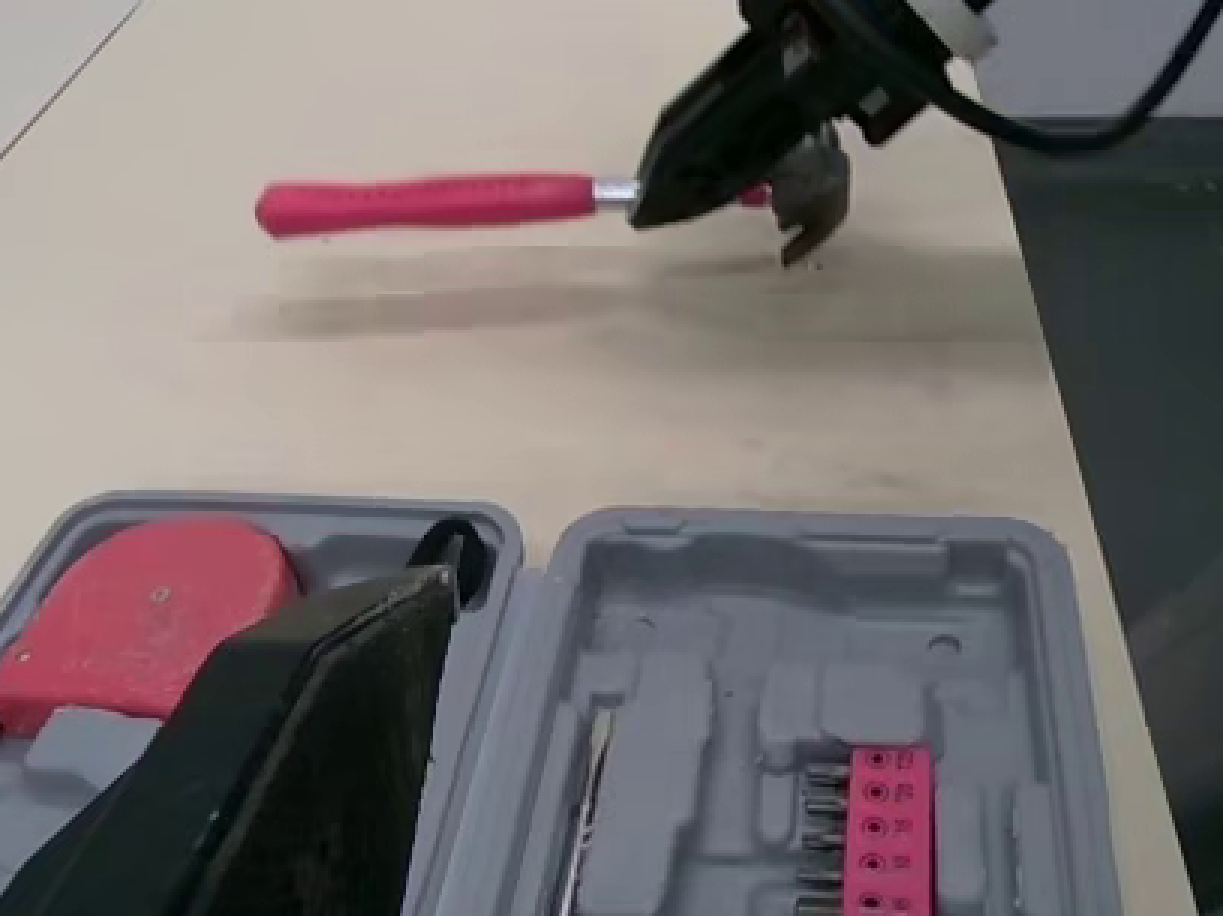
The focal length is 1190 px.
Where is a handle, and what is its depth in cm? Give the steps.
Position in the image: (295, 208)
Edges: (256, 211), (592, 197)
Size in the image = √((592 − 256)² + (211 − 197)²) = 336 px
True size ≈ 10.3 cm
Distance from the camera = focal length × true size ÷ size in the image = 1190 × 10.3 ÷ 336 = 36.5 cm
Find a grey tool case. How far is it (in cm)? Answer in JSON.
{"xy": [755, 644], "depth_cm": 26.5}
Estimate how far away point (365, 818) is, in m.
0.08
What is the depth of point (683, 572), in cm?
27.7
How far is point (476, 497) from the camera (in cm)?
31.6
